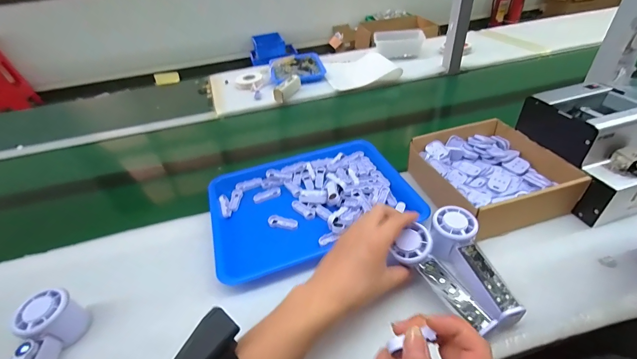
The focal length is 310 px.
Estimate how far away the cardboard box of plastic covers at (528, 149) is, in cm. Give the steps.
Opposite edges: (419, 135), (552, 219)
Real size ≈ 26.6 cm
Size in the image = √((552 − 419)² + (219 − 135)²) = 157 px
Distance = focal length × real size ÷ size in the image = 310 × 26.6 ÷ 157 = 52.5 cm
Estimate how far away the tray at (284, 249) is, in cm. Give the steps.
Opposite edges: (215, 272), (427, 204)
Real size ≈ 40.3 cm
Size in the image = √((427 − 215)² + (272 − 204)²) = 223 px
Distance = focal length × real size ÷ size in the image = 310 × 40.3 ÷ 223 = 56.0 cm
